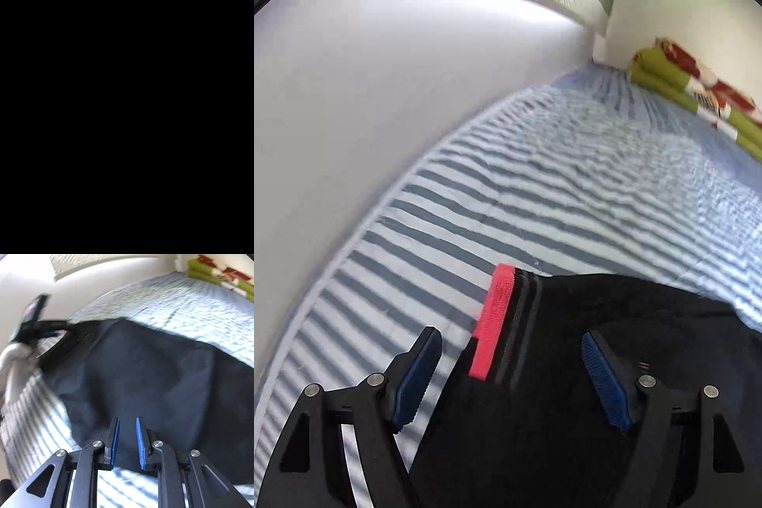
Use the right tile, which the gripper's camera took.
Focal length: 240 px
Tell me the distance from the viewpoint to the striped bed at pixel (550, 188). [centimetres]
Looks like 26 centimetres.
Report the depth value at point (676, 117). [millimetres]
Roughly 560 millimetres.
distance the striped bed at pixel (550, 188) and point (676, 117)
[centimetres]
About 71 centimetres, straight-line.
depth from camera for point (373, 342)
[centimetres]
17 centimetres from the camera.
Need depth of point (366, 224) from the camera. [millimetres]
Around 242 millimetres.
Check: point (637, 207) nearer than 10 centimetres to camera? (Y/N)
N
